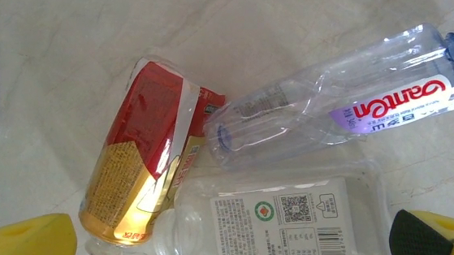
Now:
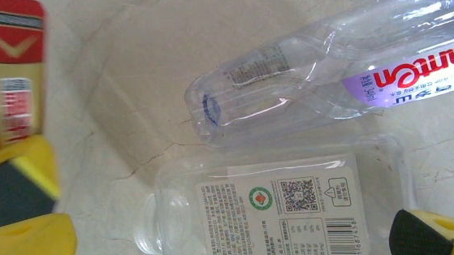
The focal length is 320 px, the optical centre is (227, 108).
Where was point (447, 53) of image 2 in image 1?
[407, 91]
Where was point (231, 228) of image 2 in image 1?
[239, 237]
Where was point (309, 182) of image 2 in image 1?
[304, 197]
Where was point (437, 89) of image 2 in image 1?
[403, 119]
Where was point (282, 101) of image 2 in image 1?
[283, 129]
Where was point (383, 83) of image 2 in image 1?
[361, 114]
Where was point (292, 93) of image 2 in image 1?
[291, 124]
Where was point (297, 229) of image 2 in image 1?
[294, 237]
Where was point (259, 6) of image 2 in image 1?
[263, 51]
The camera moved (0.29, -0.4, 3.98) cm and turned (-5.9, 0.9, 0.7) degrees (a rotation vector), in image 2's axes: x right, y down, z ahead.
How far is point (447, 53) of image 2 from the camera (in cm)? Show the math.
In image 1: (407, 91)
Lens distortion: small
Without the rotation = (407, 91) rotated by (5.9, -0.9, -0.7) degrees = (402, 56)
Shift in x = 402 - 447 = -45 px
Pixels from centre = 402 - 227 = 175 px
Depth = (focal length * move right - pixels from centre * move ahead) / shift = (320 * 0.29 - 175 * 3.98) / (-45) = (92.8 - 696.5) / (-45) = -603.7 / (-45) = 13.4 cm
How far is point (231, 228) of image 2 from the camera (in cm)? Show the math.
In image 1: (239, 237)
Lens distortion: small
Without the rotation = (239, 237) rotated by (5.9, -0.9, -0.7) degrees = (235, 200)
Shift in y = 200 - 228 = -28 px
Pixels from centre = 200 - 108 = 92 px
Depth = (focal length * move down - pixels from centre * move ahead) / shift = (320 * (-0.4) - 92 * 3.98) / (-28) = (-128 - 366.16) / (-28) = -494.16 / (-28) = 17.6 cm
